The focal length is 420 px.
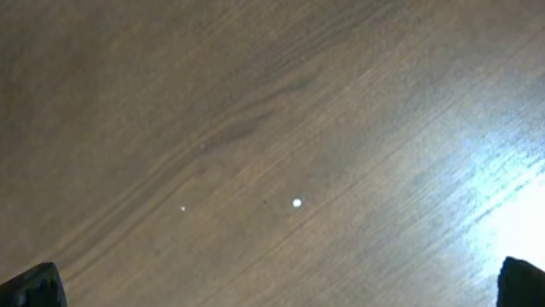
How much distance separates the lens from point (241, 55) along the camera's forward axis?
0.945 feet

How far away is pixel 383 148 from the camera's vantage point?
29.8cm

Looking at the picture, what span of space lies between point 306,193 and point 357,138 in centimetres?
5.2

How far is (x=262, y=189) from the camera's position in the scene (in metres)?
0.299

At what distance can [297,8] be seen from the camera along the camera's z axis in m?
0.285

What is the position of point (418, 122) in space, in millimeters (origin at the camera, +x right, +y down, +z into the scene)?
(102, -22, 296)

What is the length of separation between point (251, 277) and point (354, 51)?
17.5 centimetres

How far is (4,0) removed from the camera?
0.281 m

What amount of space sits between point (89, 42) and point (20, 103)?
6.5 cm

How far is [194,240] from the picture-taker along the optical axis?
30.2 cm

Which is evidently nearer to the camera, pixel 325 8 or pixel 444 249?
pixel 325 8

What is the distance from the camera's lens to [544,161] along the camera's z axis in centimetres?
30.2

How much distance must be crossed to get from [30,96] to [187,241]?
5.88 inches

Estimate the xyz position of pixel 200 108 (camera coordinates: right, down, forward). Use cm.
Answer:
(-5.0, -3.1, 29.2)

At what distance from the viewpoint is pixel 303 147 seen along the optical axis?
11.67 inches

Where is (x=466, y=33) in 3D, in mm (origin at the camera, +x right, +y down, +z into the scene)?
(135, -84, 290)

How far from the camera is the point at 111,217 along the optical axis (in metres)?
0.299

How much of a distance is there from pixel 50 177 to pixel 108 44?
4.02 inches

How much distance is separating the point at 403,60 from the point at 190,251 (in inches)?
7.92
